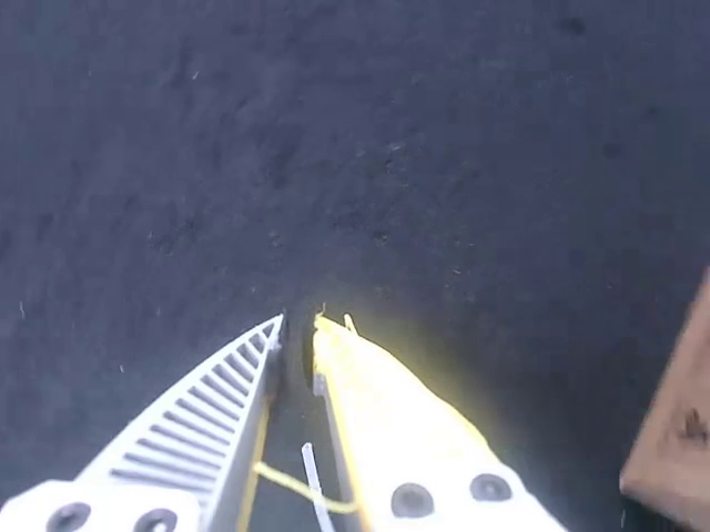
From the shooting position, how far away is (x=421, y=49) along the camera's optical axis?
26.2 cm

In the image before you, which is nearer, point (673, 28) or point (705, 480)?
point (705, 480)

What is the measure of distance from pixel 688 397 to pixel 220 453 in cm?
18.8

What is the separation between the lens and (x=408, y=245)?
0.235 metres

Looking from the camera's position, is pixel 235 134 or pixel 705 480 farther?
pixel 235 134

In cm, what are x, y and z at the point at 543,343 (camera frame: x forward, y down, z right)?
(21.9, 3.4, 8.3)

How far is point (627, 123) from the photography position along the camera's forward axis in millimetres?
249

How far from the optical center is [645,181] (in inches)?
9.46

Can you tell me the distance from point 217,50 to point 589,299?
22.2cm

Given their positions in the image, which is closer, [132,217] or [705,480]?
[705,480]

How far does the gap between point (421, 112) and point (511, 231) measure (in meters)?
0.075

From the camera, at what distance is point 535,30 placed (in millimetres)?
264

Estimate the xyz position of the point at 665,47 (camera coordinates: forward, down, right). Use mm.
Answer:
(261, -114, 162)

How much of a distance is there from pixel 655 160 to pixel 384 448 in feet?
0.737

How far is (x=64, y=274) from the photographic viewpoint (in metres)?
0.223

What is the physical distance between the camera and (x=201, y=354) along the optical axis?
0.210 m

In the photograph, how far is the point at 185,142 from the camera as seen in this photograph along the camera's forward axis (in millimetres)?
246

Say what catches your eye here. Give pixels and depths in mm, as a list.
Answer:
- cardboard box (679, 443): 186 mm
